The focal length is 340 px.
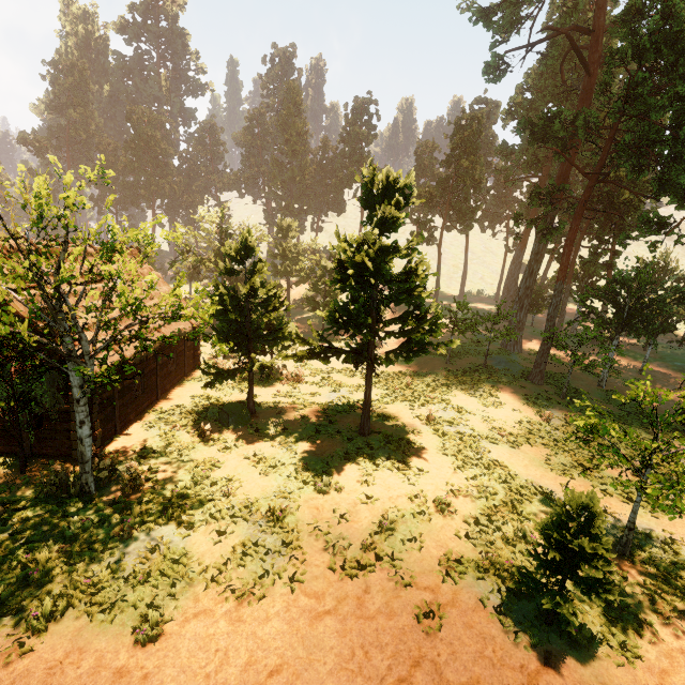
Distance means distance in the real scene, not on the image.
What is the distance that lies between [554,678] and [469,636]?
67.6 inches

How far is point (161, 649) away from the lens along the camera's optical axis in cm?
740

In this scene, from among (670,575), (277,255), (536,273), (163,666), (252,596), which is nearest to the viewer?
(163,666)

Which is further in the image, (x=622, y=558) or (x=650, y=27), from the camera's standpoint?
(x=650, y=27)

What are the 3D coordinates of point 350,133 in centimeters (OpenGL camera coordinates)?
(135, 3519, -5759)

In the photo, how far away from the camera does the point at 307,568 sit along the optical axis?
31.4 feet

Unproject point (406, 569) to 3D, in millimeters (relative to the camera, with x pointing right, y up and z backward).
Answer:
(1779, -6355, -9570)

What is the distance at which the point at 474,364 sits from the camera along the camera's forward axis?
29.1 metres

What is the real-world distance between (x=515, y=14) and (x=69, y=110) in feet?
225

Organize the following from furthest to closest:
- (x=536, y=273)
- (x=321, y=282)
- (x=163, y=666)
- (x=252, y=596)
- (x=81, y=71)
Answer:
(x=81, y=71) → (x=321, y=282) → (x=536, y=273) → (x=252, y=596) → (x=163, y=666)

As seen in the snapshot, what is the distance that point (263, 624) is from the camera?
8.05 meters

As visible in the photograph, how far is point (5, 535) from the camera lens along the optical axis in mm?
9695

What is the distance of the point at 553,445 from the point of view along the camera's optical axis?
54.5ft

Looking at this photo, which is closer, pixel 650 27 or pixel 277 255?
pixel 650 27

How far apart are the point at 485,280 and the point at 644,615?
68.3 meters

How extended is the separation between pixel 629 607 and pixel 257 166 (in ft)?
238

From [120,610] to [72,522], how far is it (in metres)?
3.50

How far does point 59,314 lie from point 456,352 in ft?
96.9

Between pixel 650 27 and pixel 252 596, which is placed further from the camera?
pixel 650 27

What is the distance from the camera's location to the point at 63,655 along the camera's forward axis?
7125mm

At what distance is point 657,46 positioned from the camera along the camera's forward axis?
19500 mm

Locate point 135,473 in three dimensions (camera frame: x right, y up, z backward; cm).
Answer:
(-704, -446, -1165)

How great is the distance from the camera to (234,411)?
16.8 meters
